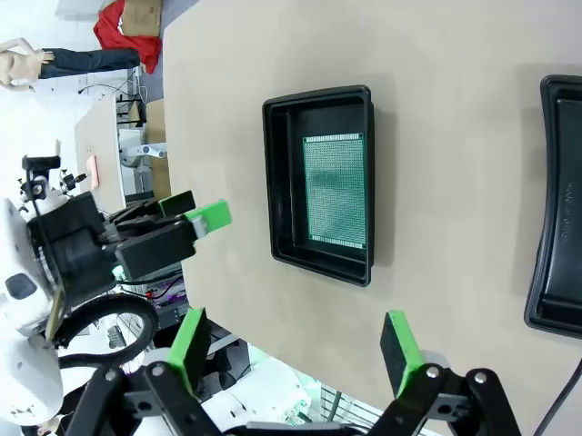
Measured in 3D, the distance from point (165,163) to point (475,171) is 1.670m.
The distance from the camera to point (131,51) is 2.272m.
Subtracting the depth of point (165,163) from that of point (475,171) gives -1.414m.
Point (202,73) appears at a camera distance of 0.470m.
